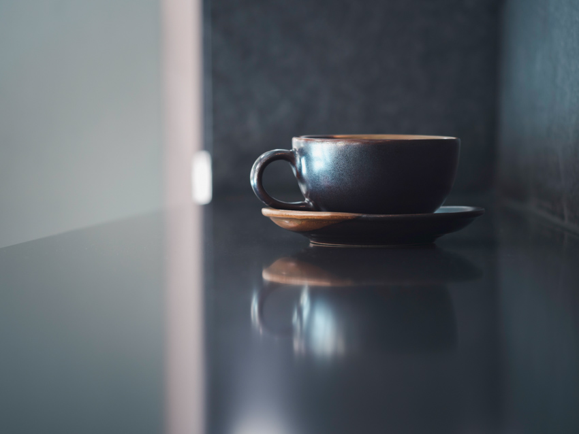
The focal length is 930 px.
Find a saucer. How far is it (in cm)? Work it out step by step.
Position in the image: (374, 226)
Edge pixels: (265, 216), (482, 212)
Apparent span = √((482 − 265)² + (216 − 212)²) = 217 px
True span ≈ 13.7 cm
Depth = focal length × true span ÷ apparent span = 930 × 13.7 ÷ 217 = 58.7 cm
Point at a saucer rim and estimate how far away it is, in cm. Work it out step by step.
Position in the image: (372, 218)
Edge pixels: (263, 213), (484, 211)
Apparent span = √((484 − 263)² + (213 − 211)²) = 221 px
True span ≈ 14.0 cm
Depth = focal length × true span ÷ apparent span = 930 × 14.0 ÷ 221 = 58.9 cm
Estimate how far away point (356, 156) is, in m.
0.593
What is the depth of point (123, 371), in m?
0.373
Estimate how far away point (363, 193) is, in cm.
59.4
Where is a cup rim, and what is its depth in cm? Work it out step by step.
Position in the image: (374, 137)
Edge pixels: (295, 137), (457, 138)
Apparent span = √((457 − 295)² + (138 − 137)²) = 162 px
True span ≈ 11.8 cm
Depth = focal length × true span ÷ apparent span = 930 × 11.8 ÷ 162 = 67.7 cm
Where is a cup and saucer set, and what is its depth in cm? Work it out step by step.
Position in the image: (369, 190)
Edge pixels: (253, 188), (483, 210)
Apparent span = √((483 − 253)² + (210 − 188)²) = 231 px
True span ≈ 14.9 cm
Depth = focal length × true span ÷ apparent span = 930 × 14.9 ÷ 231 = 60.0 cm
